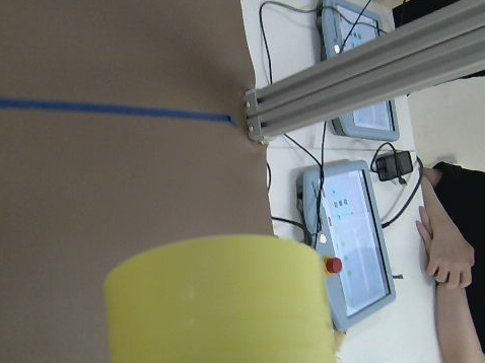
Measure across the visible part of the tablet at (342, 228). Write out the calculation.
Physical size: about 29.4 cm
Opposite edges: (328, 165), (362, 319)
Size in pixels = sqrt((362 - 328)^2 + (319 - 165)^2) = 158 px
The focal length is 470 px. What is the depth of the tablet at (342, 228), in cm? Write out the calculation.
Distance from the camera = focal length * physical size / size in pixels = 470 * 29.4 / 158 = 87.5 cm
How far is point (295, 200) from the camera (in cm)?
84.2
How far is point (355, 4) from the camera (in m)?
1.00
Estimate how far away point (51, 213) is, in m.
0.44
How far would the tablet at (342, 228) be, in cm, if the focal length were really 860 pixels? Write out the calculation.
Distance from the camera = focal length * physical size / size in pixels = 860 * 29.4 / 158 = 160.0 cm
